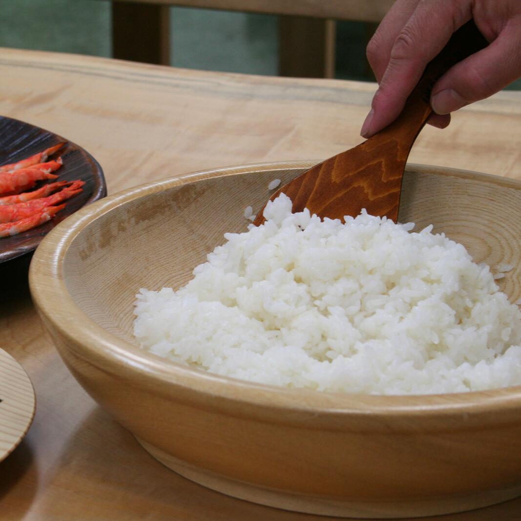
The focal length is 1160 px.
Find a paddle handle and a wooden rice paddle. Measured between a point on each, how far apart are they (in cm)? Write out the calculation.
Paddle handle: at (428, 80), depth ≈ 65.6 cm
Wooden rice paddle: at (377, 153), depth ≈ 65.4 cm
Offset in the image plane ≈ 5.1 cm
Depth offset = 65.6 - 65.4 = 0.2 cm
Total distance = √(offset in the image plane² + depth offset²) = √(5.1² + 0.2²) = 5.1 cm
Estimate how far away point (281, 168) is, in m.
0.668
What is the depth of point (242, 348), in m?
0.531
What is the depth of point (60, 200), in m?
0.687
